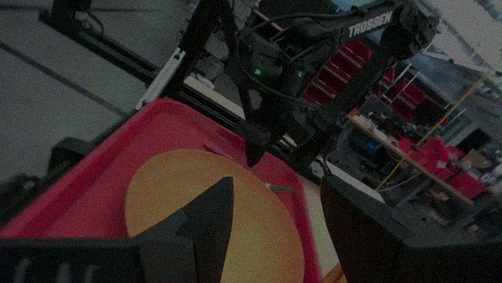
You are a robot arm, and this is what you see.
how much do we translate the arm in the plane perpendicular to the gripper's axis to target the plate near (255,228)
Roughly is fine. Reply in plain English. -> Go 1 cm left and 20 cm down.
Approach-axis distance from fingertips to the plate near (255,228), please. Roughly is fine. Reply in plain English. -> Something like 22 cm.
